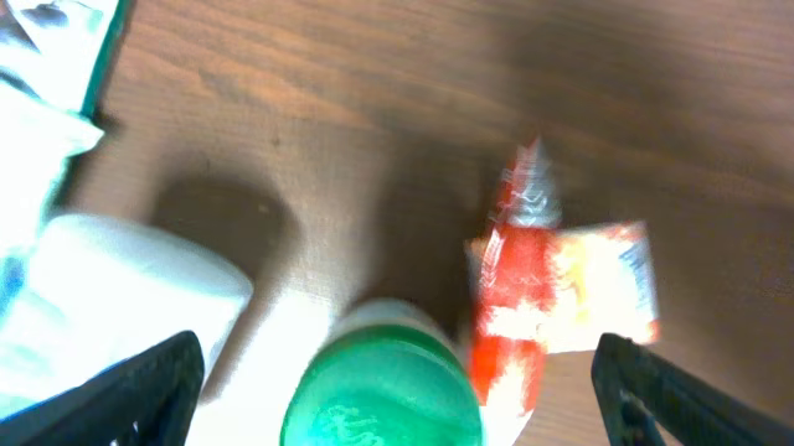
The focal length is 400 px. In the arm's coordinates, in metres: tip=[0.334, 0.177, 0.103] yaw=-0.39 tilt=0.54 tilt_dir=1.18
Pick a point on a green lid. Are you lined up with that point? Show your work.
Green lid: at (385, 395)
Spot straight below the gripper: (392, 342)
Offset right in the image ≈ -0.002 m
Offset up in the image ≈ -0.015 m
Image right, in the arm's axes = (cos(yaw), sin(yaw)) = (cos(-0.39), sin(-0.39)) = (0.925, -0.380)
Image up, in the arm's axes = (-sin(yaw), cos(yaw)) = (0.380, 0.925)
Move = offset right × image right + offset up × image up = -0.002 × (0.925, -0.380) + (-0.015) × (0.380, 0.925) = (-0.008, -0.013) m
New position = tip + move = (0.334, 0.177) + (-0.008, -0.013) = (0.326, 0.164) m
Length of the move = √((-0.008)² + (-0.013)²) = 0.015 m
Lined up (within 0.02 m)? 0.015 < 0.02, so yes
